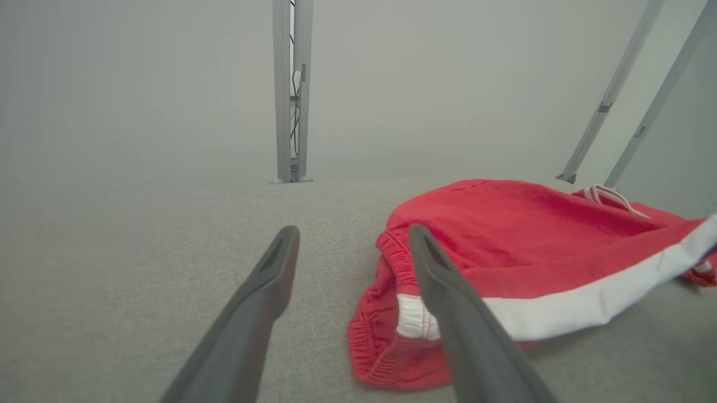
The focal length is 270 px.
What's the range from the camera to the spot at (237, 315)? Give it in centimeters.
6.4cm or so.
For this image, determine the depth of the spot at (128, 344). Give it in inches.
6.4in from the camera.
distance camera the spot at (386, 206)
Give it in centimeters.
The camera is 35.3cm from the spot at (386, 206).
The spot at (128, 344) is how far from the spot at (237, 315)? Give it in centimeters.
~16.2cm
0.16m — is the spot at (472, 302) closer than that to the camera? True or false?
True
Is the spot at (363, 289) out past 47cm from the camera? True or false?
False
